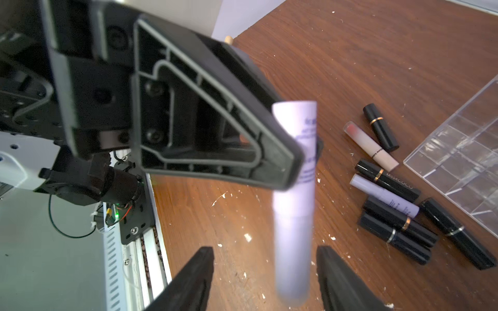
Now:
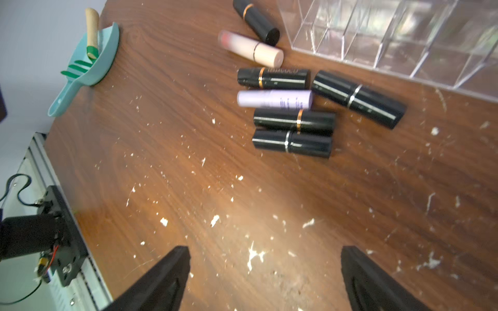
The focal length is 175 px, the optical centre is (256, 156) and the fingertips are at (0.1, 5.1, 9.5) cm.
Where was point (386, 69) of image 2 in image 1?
[480, 221]
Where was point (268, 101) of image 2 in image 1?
[379, 196]
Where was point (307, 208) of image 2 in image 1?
[389, 293]
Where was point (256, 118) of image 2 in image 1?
[367, 203]
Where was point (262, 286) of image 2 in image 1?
out of view
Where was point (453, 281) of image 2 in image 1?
out of view
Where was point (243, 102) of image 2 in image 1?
[356, 184]
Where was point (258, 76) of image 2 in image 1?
[377, 174]
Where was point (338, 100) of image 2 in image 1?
[439, 226]
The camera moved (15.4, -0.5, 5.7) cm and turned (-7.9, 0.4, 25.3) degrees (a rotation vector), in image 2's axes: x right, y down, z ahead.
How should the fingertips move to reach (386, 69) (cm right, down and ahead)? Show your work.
Same point in image 1: (480, 221)
Lens distortion: small
With the camera's turn undone = (480, 221) rotated by (7.9, -0.4, -25.3) degrees = (477, 96)
Shift in x = 477 - 386 = 91 px
Pixels from centre = 477 - 256 = 221 px
Depth = (focal length × move right - pixels from centre × move ahead) / shift = (175 × 15.4 - 221 × 5.7) / 91 = (2695 - 1259.7) / 91 = 1435.3 / 91 = 15.8 cm
Right of the camera ≈ 11.7 cm
Down from the camera ≈ -7.3 cm
Offset = (right, down, depth) - fingertips = (11.7, -7.3, 15.8) - (0.1, 5.1, 9.5) = (11.6, -12.4, 6.3) cm
Is that point where the fingertips would close? no
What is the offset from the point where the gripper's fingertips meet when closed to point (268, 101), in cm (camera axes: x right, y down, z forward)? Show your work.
Same point in image 1: (379, 196)
Lens distortion: small
With the camera's turn undone = (379, 196) rotated by (7.9, -0.4, -25.3) degrees = (377, 117)
Shift in x = 377 - 268 = 109 px
Pixels from centre = 377 - 256 = 121 px
Depth = (focal length × move right - pixels from centre × move ahead) / shift = (175 × 15.4 - 121 × 5.7) / 109 = (2695 - 689.7) / 109 = 2005.3 / 109 = 18.4 cm
Right of the camera ≈ 1.3 cm
Down from the camera ≈ -5.3 cm
Offset = (right, down, depth) - fingertips = (1.3, -5.3, 18.4) - (0.1, 5.1, 9.5) = (1.2, -10.4, 8.9) cm
Is that point where the fingertips would close? no
